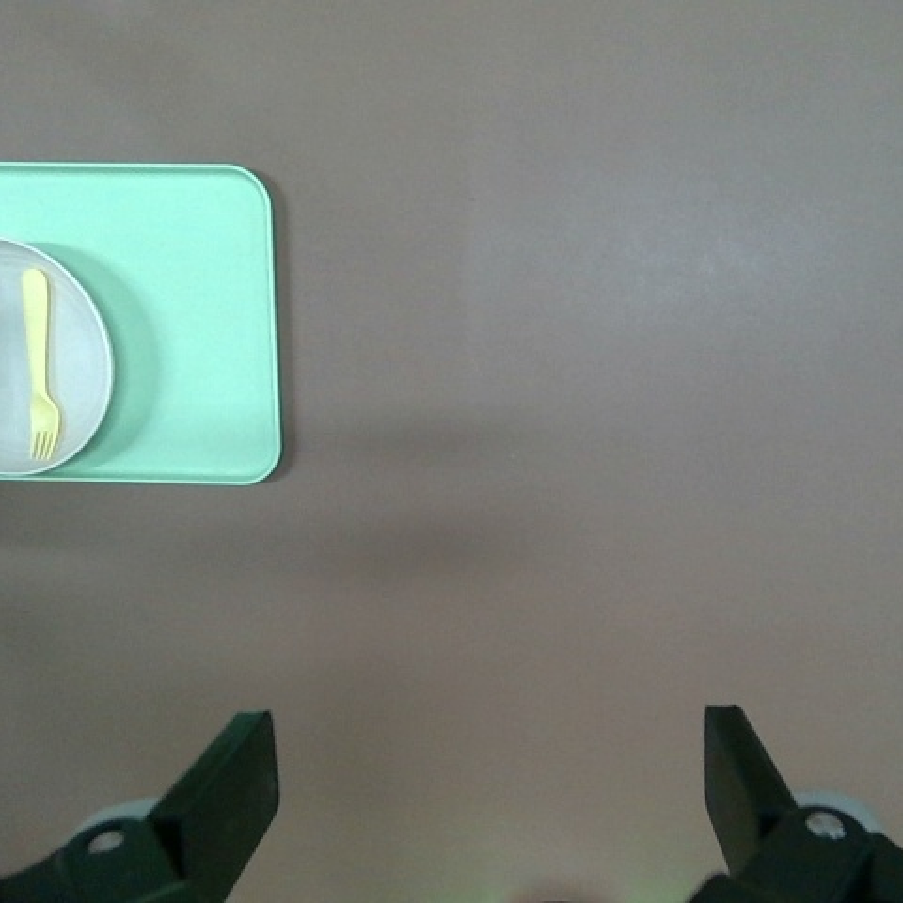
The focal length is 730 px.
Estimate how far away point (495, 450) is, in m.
0.628
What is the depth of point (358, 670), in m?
0.665
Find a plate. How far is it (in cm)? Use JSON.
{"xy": [74, 367], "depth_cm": 61.9}
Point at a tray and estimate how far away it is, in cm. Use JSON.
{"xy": [198, 320], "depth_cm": 61.5}
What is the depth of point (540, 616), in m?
0.652
